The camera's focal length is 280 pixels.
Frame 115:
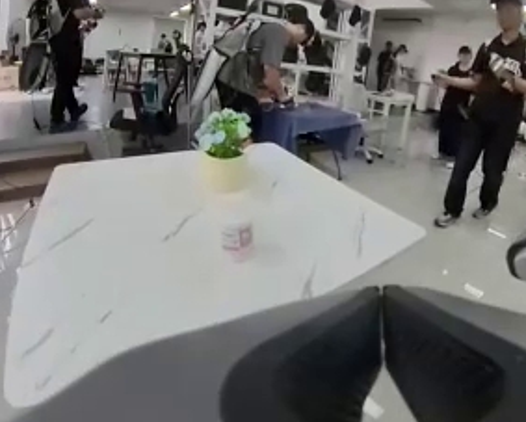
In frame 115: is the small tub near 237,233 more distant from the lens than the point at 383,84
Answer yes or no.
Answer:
No.
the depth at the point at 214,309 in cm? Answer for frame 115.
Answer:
Roughly 39.2 cm.
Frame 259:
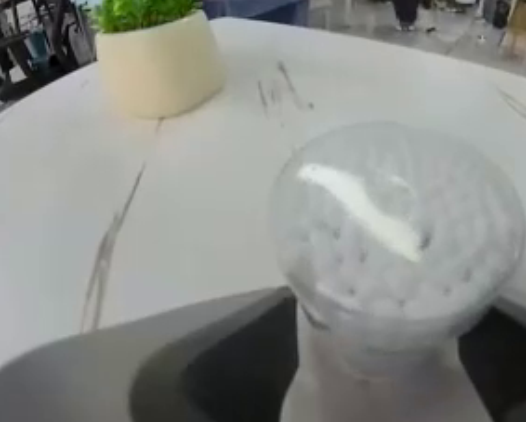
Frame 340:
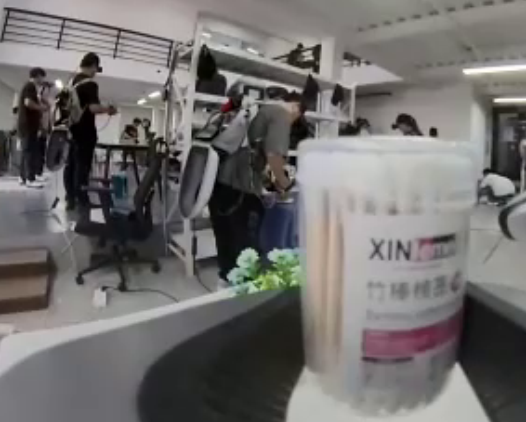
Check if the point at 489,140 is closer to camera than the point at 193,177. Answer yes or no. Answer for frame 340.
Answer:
No.
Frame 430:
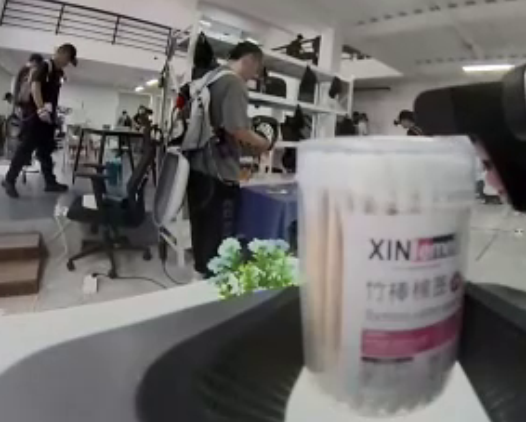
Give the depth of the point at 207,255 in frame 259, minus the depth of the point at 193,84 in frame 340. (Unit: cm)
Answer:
-198.1 cm.
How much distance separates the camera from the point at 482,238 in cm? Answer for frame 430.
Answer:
Roughly 269.1 cm.
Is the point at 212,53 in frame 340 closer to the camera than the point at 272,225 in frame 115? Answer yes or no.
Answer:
No.
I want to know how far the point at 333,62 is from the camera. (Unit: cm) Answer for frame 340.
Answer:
Roughly 347.6 cm.
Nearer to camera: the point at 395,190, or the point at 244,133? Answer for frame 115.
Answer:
The point at 244,133.
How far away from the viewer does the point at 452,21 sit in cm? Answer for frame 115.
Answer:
Roughly 351.5 cm.
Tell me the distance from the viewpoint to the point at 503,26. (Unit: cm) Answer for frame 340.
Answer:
Roughly 218.7 cm.
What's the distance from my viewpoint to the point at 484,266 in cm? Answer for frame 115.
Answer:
Roughly 140.6 cm.
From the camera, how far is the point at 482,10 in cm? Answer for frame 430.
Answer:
Roughly 192.7 cm.
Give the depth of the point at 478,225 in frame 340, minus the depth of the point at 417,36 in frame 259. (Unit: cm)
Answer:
73.8 cm.
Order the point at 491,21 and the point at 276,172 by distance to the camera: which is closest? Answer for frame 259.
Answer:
The point at 276,172.
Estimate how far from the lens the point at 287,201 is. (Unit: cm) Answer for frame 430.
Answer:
Roughly 184.1 cm.
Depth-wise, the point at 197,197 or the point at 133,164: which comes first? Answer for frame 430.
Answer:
The point at 197,197.
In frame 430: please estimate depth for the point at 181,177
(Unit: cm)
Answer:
Roughly 158.0 cm.
